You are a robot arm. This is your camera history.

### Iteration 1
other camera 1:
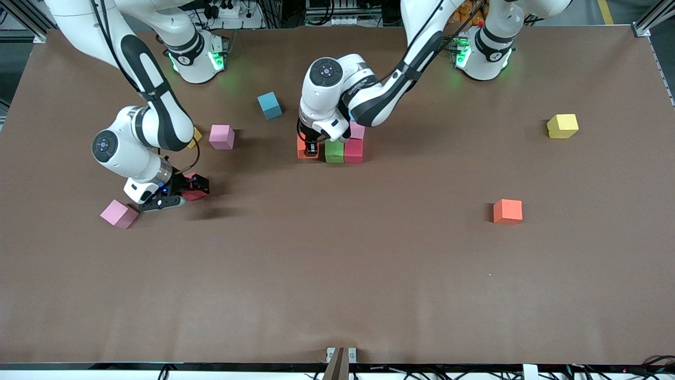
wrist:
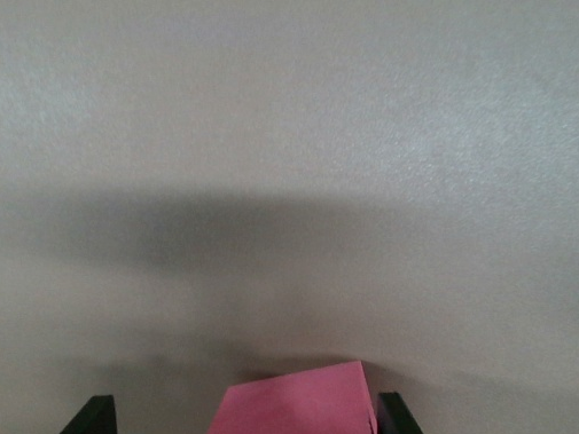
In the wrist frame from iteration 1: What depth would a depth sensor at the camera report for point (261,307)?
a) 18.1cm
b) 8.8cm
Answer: a) 18.1cm
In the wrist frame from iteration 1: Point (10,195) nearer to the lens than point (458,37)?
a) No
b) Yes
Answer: a) No

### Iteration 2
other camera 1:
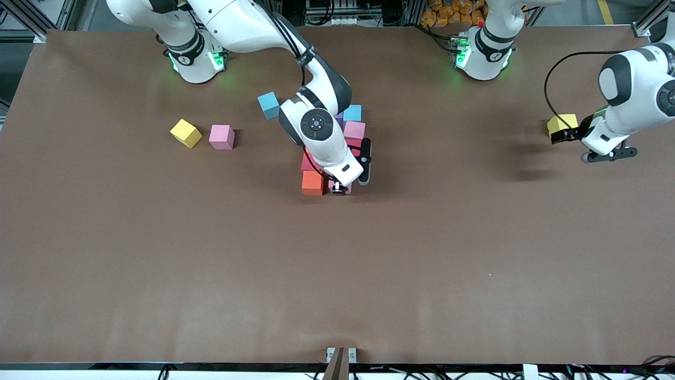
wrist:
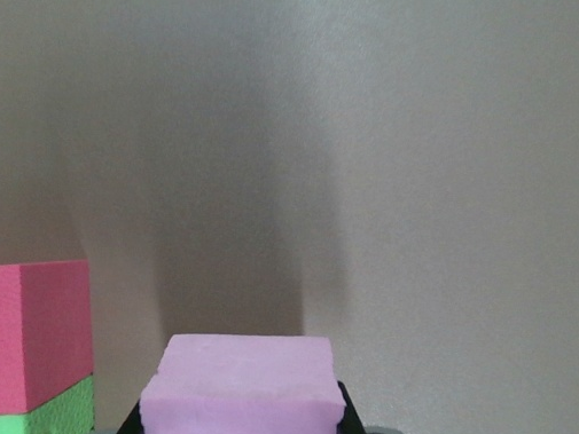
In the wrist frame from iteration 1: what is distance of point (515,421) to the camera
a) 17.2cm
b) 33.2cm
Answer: a) 17.2cm
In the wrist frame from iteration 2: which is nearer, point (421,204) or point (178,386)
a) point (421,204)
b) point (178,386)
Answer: b) point (178,386)
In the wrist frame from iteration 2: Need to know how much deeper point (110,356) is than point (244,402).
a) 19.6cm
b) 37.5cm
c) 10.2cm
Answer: c) 10.2cm
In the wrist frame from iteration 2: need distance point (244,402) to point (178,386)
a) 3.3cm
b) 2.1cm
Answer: b) 2.1cm
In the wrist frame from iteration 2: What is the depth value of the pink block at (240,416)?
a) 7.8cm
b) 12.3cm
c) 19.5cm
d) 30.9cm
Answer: b) 12.3cm
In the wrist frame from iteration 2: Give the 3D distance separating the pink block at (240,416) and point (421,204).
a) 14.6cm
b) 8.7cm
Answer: a) 14.6cm
